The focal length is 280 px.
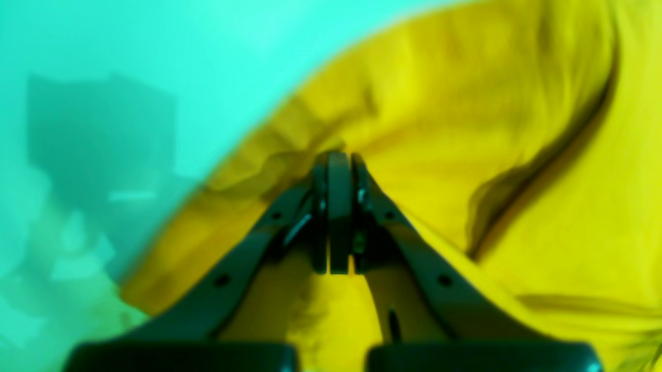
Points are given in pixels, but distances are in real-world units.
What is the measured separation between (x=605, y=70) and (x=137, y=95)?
0.213 m

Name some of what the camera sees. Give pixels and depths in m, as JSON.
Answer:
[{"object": "table", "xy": [155, 51], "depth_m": 0.101}]

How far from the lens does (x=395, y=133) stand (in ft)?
0.412

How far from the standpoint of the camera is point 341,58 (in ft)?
0.382

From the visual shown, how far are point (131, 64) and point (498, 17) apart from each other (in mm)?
153

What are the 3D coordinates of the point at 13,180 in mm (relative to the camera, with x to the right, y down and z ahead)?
(-119, -3, 101)

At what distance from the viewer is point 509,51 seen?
129 millimetres

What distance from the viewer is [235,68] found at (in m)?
0.109

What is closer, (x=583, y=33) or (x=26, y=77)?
(x=26, y=77)

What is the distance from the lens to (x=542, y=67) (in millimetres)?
133

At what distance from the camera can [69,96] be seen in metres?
0.099

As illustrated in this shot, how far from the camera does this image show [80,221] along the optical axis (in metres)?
0.112

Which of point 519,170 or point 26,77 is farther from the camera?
point 519,170

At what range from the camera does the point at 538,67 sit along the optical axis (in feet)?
0.435

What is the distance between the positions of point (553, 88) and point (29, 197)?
231 millimetres

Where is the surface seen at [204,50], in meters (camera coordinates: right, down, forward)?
(-0.049, -0.052, 0.105)

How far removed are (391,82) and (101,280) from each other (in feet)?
0.502
